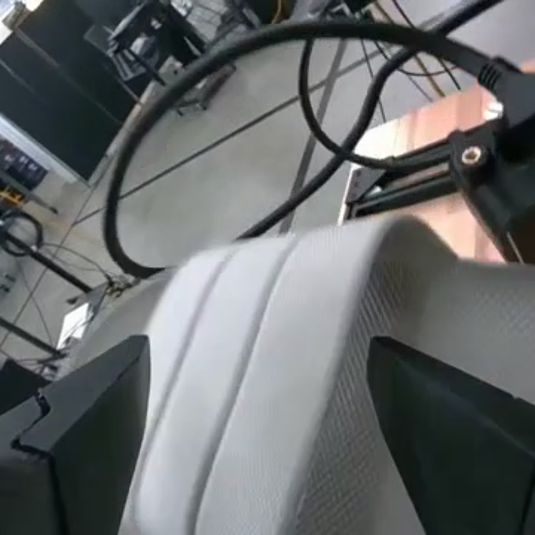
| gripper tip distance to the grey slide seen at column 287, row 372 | 0.008 m |
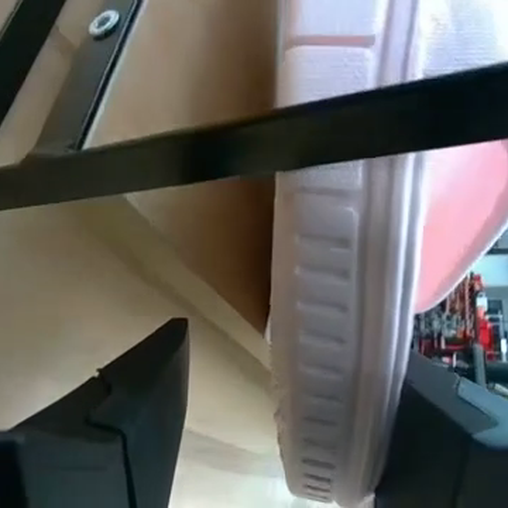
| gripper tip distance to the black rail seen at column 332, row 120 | 0.063 m |
